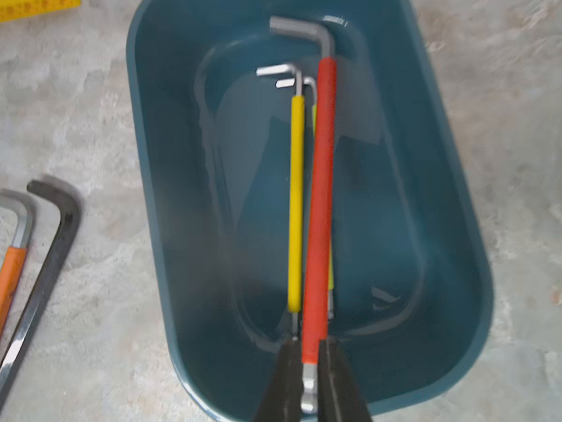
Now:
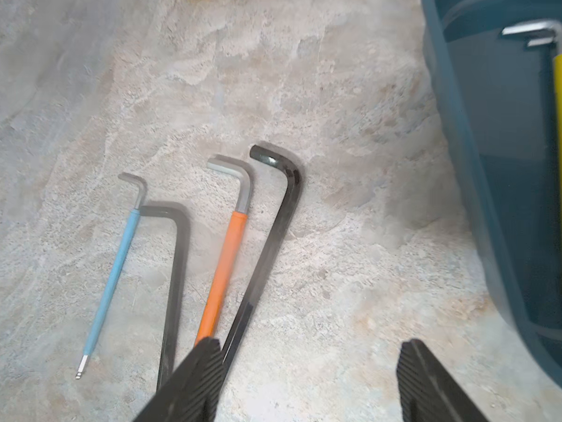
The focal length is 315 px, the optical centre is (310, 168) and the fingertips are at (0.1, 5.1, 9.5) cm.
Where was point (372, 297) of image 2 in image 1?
[137, 321]
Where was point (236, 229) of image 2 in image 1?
[10, 264]
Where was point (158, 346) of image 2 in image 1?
out of view
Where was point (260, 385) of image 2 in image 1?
[33, 412]
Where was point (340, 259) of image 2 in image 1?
[112, 287]
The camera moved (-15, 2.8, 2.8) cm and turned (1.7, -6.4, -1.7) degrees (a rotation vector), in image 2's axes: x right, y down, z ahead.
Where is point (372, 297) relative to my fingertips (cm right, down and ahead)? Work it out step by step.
Match in image 1: (137, 321)
Lens distortion: small
Corrected for the turn = (137, 321) rotated by (-1.7, 6.4, 1.7) degrees = (174, 320)
Parallax in x = 174 - 372 = -198 px
Pixels from centre = 174 - 310 = -136 px
Depth = (focal length * move right - pixels from centre * move ahead) / parallax = (315 * (-15) - (-136) * 2.8) / (-198) = (-4725 - (-380.8)) / (-198) = -4344.2 / (-198) = 21.9 cm
Right of the camera ~ 4.3 cm
Down from the camera ~ 8.3 cm
From the fingertips = (right, down, depth) - fingertips = (4.3, 8.3, 21.9) - (0.1, 5.1, 9.5) = (4.2, 3.2, 12.4) cm
Between the fingers? no
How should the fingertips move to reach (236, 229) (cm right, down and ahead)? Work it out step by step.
Match in image 1: (10, 264)
Lens distortion: small
Corrected for the turn = (10, 264) rotated by (-1.7, 6.4, 1.7) degrees = (66, 257)
Parallax in x = 66 - 236 = -170 px
Pixels from centre = 66 - 310 = -244 px
Depth = (focal length * move right - pixels from centre * move ahead) / parallax = (315 * (-15) - (-244) * 2.8) / (-170) = (-4725 - (-683.2)) / (-170) = -4041.8 / (-170) = 23.8 cm
Right of the camera ~ -5.6 cm
Down from the camera ~ 4.3 cm
From the fingertips = (right, down, depth) - fingertips = (-5.6, 4.3, 23.8) - (0.1, 5.1, 9.5) = (-5.7, -0.8, 14.3) cm
Between the fingers? no
